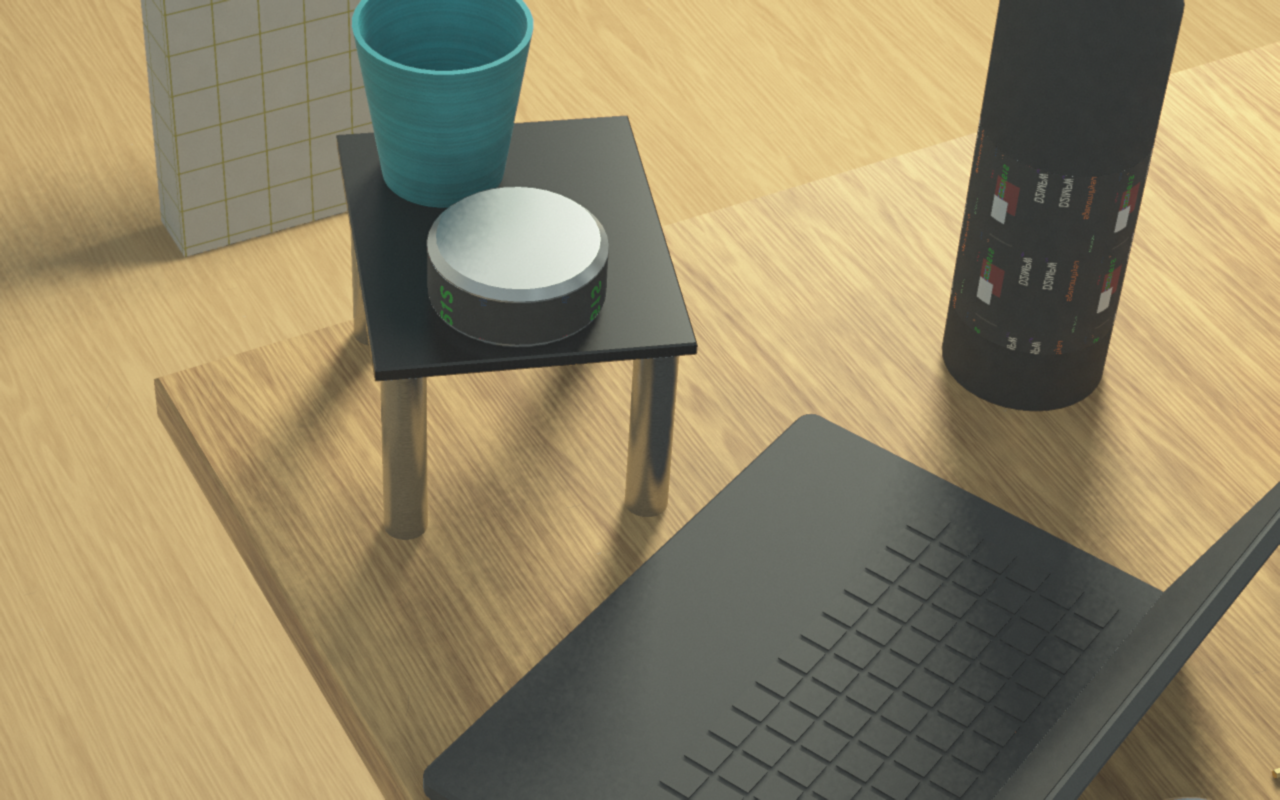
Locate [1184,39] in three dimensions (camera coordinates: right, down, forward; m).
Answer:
(0.643, -0.426, 3.053)

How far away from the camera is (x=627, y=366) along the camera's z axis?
1.381m

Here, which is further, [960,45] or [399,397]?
[960,45]

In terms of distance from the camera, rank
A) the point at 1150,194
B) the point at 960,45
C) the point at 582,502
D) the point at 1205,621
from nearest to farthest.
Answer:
the point at 1205,621, the point at 582,502, the point at 1150,194, the point at 960,45

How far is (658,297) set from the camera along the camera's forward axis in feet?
4.061

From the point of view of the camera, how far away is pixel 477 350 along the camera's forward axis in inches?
47.34

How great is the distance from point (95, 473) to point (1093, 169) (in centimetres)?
137.6

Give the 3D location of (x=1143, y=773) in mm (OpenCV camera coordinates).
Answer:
(231, 171, 1187)

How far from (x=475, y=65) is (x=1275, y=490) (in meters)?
0.446

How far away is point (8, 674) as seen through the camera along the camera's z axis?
222.6 centimetres

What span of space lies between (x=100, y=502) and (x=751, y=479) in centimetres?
121.9

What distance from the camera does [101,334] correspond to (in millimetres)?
2564

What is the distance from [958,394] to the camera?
137.7 centimetres

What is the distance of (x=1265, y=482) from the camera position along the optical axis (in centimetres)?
133.8

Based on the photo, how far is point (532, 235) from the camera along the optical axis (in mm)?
1212

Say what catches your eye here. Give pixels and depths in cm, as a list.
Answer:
- cup [442, 112]: 123.2 cm
- can [517, 266]: 119.4 cm

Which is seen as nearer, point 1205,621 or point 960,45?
point 1205,621

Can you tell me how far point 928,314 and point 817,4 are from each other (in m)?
1.699
